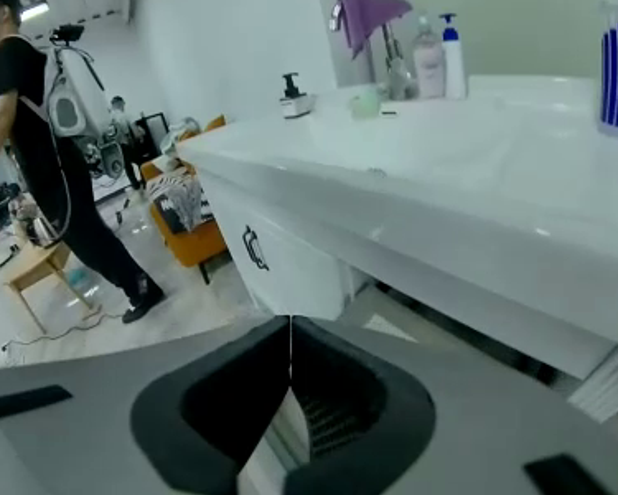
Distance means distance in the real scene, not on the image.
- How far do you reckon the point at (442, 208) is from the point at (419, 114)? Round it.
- approximately 43 cm
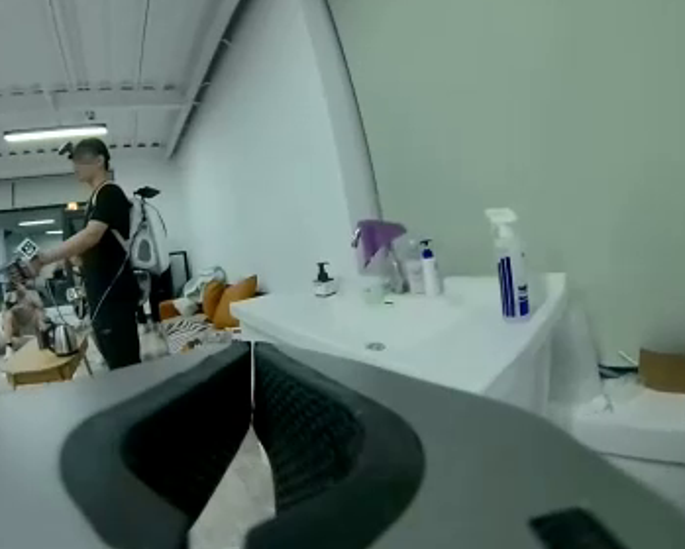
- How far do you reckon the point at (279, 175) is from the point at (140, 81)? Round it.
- approximately 223 cm
